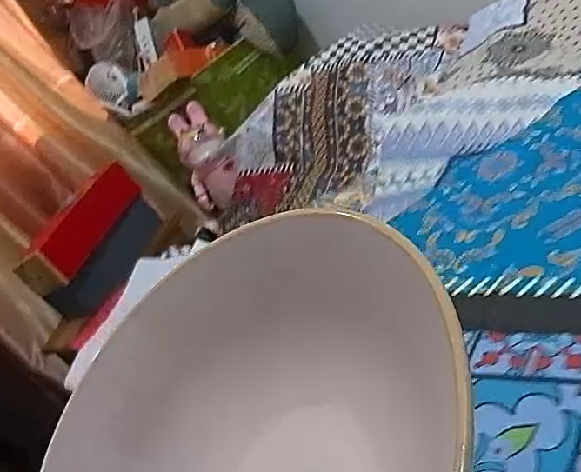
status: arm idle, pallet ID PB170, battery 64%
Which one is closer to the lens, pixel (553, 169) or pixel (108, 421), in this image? pixel (108, 421)
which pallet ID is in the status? PB170
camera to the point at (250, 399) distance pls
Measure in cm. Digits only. 17.5
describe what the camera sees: A pale bowl with a gold-coloured rim fills the lower part of the view, with patchwork-style patterned fabric behind it and a pink rabbit-eared toy, a red box, other clutter and an orange curtain to the left.
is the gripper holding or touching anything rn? No gripper fingers are visible, so I can't tell whether it's holding or touching anything.
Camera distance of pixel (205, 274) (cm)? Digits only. 18.3
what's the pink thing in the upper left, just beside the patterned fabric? It's a pink toy figure with long rabbit-like ears.
